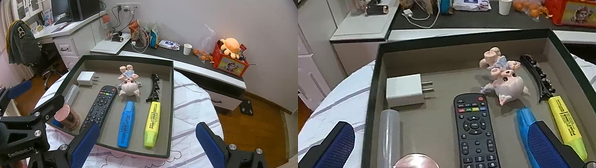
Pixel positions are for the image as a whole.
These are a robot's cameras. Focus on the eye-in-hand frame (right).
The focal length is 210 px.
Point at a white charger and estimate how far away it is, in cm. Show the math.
Position in the image: (405, 90)
Edges: (407, 75), (411, 104)
Size in the image = sqrt((411 - 407)**2 + (104 - 75)**2) = 29 px
True size ~ 4.2 cm
Distance = focal length * true size / size in the image = 210 * 4.2 / 29 = 30.4 cm
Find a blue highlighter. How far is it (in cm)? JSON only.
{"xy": [525, 120], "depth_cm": 23.9}
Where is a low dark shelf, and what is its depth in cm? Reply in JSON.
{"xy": [478, 19], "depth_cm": 100.5}
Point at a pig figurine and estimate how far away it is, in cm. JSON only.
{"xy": [504, 82], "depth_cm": 26.3}
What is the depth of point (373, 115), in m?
0.23
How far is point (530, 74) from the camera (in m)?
0.31
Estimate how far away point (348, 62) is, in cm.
101.5
